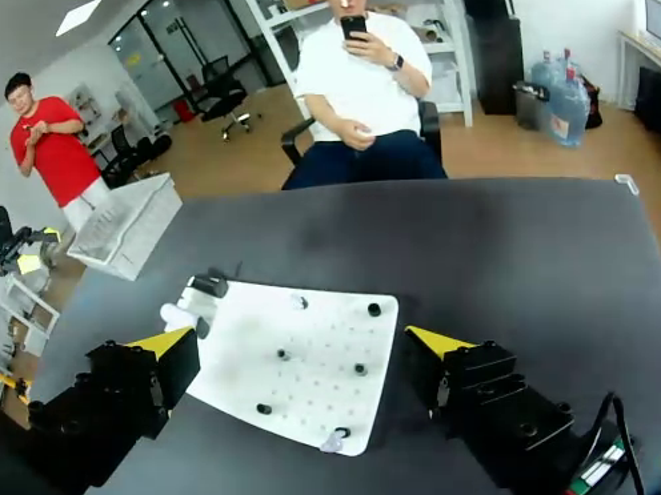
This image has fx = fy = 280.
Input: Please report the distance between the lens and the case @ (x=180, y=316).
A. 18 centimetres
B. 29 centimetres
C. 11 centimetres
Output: B.
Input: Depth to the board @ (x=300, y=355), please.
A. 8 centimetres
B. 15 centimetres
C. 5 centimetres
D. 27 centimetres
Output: D.
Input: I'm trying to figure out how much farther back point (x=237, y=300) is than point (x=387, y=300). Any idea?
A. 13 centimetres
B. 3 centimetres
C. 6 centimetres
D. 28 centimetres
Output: C.
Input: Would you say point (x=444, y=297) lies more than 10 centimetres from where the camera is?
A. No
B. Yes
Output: B.
